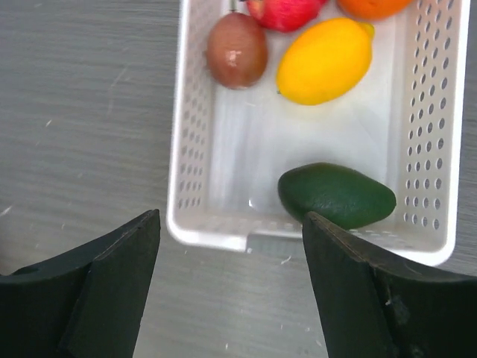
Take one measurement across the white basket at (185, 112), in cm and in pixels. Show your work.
True size ≈ 20.6 cm
Opposite edges: (173, 116), (461, 134)
Size in the image = sqrt((461 - 173)^2 + (134 - 116)^2) = 289 px
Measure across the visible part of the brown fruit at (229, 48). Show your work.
True size ≈ 5.5 cm
Opposite edges: (207, 45), (267, 55)
Size in the image = sqrt((267 - 207)^2 + (55 - 45)^2) = 61 px
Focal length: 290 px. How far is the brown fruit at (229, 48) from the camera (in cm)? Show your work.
Depth = focal length * true size / size in the image = 290 * 5.5 / 61 = 26.1 cm
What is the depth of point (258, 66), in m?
0.264
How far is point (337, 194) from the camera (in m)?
0.232
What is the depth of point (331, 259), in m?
0.107
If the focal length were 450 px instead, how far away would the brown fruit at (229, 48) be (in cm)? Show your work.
Depth = focal length * true size / size in the image = 450 * 5.5 / 61 = 40.6 cm
